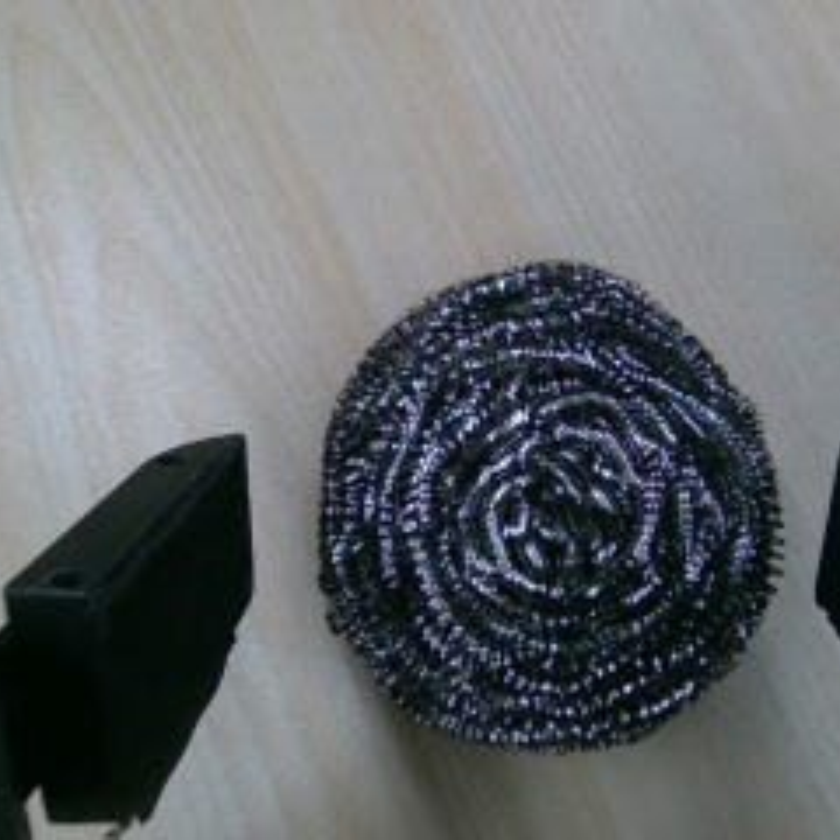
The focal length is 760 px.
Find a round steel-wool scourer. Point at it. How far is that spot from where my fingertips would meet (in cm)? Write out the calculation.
Where the fingertips would meet: at (520, 463), depth ~ 11.2 cm
Round steel-wool scourer: at (551, 516), depth ~ 9.0 cm
Forward = object depth - fingertip depth = 9.0 - 11.2 = -2.2 cm
Right of the fingertips ~ 0.2 cm
Down from the fingertips ~ 0.5 cm
Total distance = sqrt(forward**2 + right**2 + down**2) = sqrt((-2.2)**2 + 0.2**2 + 0.5**2) = 2.3 cm
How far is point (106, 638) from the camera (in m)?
0.06
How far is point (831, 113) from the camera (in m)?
0.13
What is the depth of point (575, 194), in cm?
13.3
